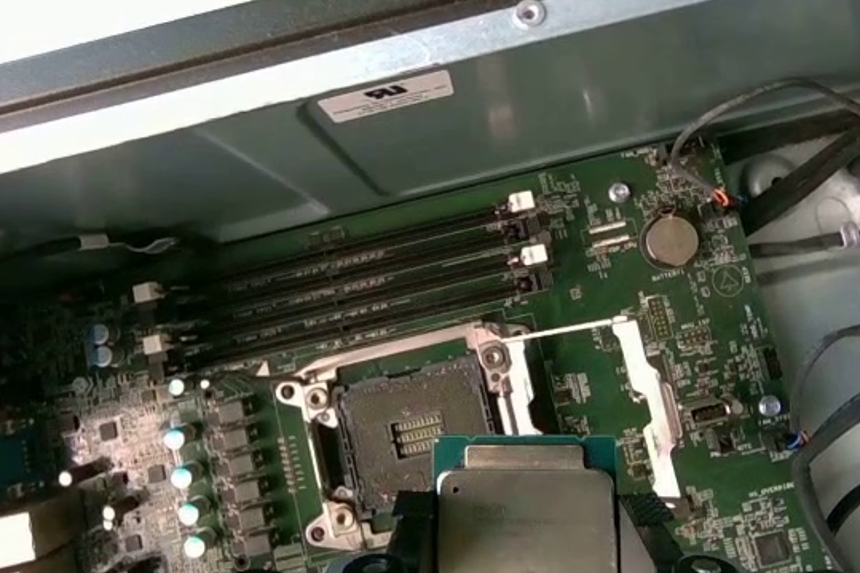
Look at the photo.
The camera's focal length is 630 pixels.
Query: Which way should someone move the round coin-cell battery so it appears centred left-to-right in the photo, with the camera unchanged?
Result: left
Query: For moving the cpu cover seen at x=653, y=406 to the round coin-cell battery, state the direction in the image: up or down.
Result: up
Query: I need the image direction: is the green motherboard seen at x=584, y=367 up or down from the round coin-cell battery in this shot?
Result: down
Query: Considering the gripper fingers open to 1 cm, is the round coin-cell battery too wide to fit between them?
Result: yep
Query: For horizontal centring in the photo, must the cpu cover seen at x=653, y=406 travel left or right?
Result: left
